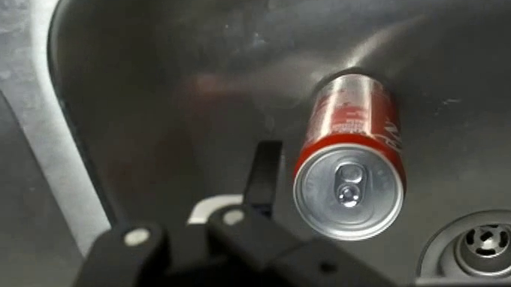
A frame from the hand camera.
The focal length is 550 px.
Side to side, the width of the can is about 5 centimetres.
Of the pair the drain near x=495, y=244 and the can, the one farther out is the drain.
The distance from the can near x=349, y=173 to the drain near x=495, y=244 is 18 centimetres.
